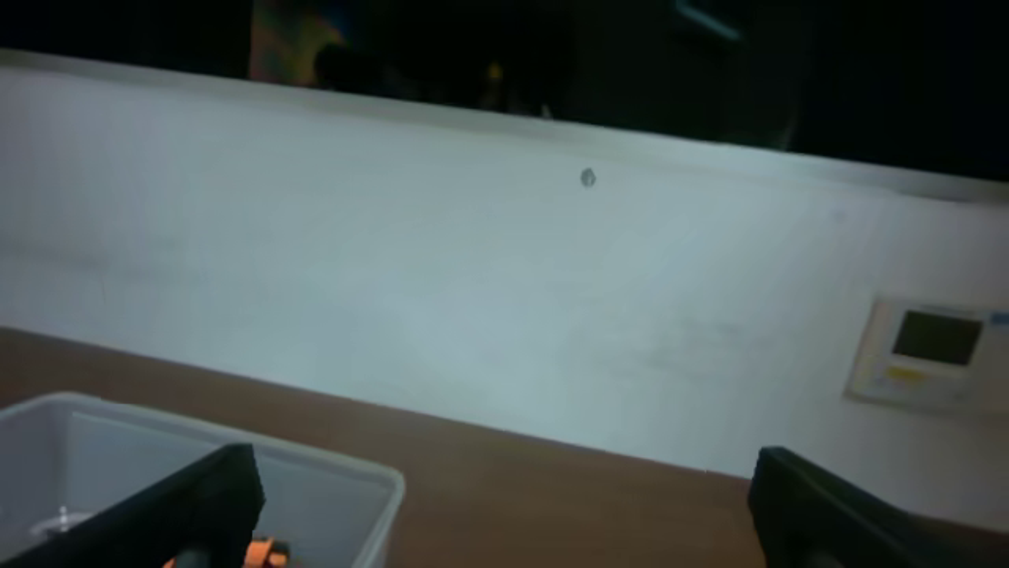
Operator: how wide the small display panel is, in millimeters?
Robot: 52 mm.
